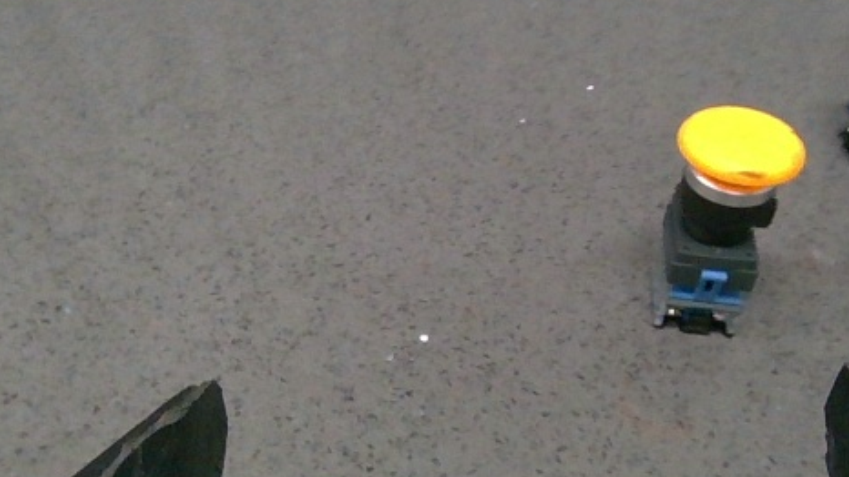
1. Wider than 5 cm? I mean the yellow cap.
no
